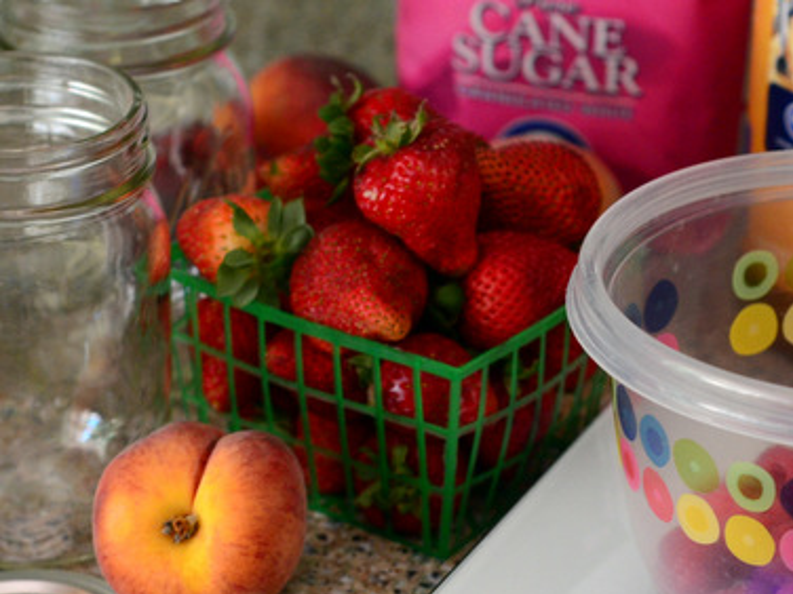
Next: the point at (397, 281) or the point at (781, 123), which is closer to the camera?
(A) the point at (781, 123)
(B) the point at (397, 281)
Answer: B
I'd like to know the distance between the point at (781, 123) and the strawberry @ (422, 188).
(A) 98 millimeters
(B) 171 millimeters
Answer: B
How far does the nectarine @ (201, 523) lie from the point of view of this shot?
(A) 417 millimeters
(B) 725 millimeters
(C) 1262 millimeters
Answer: B
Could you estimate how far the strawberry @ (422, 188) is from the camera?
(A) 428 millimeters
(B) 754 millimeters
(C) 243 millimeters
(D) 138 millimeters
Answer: B
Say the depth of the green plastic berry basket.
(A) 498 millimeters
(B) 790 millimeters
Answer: B
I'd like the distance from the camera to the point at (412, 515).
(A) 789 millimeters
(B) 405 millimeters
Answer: A
